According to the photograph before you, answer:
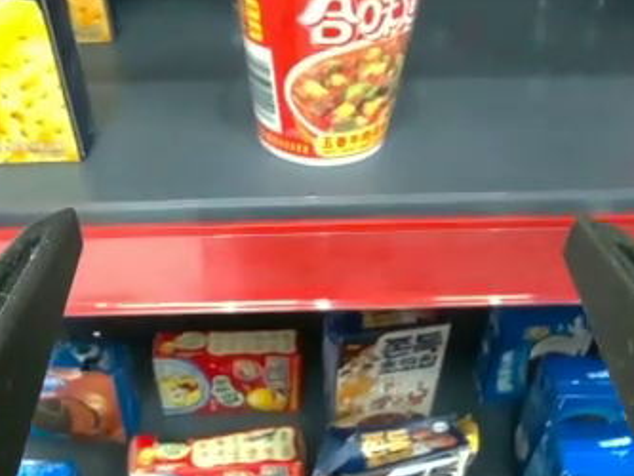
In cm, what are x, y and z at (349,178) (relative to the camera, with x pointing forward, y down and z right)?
(29.7, -2.8, 1.5)

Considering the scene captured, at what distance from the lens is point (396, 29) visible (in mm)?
274

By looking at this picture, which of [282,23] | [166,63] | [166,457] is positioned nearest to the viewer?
[282,23]

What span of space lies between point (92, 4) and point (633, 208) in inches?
13.38

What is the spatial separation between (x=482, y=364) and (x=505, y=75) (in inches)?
15.63

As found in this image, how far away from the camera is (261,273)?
0.280m

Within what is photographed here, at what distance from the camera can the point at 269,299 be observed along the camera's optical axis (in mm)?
284

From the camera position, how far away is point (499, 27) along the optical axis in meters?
0.443

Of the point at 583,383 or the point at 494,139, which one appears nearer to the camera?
the point at 494,139

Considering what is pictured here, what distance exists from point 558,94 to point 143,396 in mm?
524

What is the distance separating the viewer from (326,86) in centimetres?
27.8

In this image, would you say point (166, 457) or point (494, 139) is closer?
point (494, 139)

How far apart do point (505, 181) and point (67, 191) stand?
0.204 m

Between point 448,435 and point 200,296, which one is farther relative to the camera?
point 448,435

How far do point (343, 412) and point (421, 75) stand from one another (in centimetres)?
37.0

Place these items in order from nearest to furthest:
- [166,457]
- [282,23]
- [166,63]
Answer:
[282,23], [166,63], [166,457]

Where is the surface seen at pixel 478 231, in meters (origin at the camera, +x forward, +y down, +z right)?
(0.282, -0.003, 0.071)

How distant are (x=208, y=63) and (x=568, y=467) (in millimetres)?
416

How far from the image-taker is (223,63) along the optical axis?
39.5 cm

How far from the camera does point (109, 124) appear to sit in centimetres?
33.4

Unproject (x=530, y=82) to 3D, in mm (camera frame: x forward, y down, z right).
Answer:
(379, -91, 124)

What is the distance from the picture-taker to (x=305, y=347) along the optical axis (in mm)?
710

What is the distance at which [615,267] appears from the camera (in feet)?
0.365
